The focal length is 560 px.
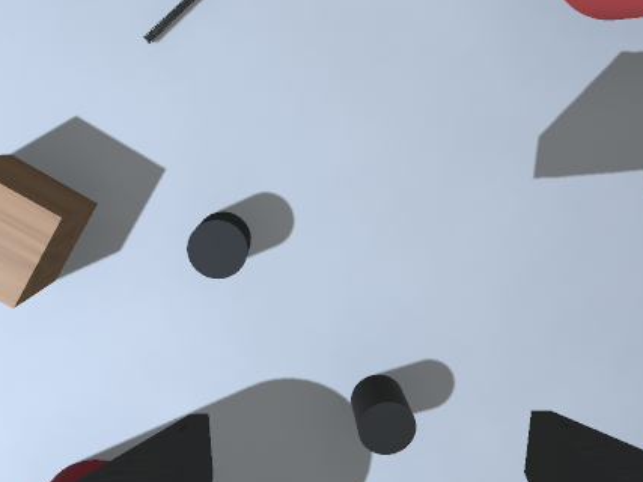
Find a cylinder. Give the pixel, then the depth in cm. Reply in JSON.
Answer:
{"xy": [383, 414], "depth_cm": 22.8}

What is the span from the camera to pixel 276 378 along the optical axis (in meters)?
0.250

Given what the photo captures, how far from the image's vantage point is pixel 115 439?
0.251 m

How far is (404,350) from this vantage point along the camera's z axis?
0.251m

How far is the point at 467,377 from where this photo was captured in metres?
0.256

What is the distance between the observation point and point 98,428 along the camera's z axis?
0.818 ft

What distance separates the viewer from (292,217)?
23.6 centimetres

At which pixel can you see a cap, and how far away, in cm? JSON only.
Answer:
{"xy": [219, 246], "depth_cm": 21.4}

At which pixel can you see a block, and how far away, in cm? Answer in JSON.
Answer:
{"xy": [2, 226], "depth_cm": 19.2}

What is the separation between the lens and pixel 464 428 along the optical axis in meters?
0.261

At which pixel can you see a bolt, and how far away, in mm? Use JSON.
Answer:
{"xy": [181, 6], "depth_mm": 213}

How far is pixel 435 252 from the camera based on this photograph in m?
0.243

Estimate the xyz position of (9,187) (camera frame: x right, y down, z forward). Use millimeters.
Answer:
(-106, -18, 191)

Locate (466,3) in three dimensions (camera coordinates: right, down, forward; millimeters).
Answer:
(57, -93, 224)
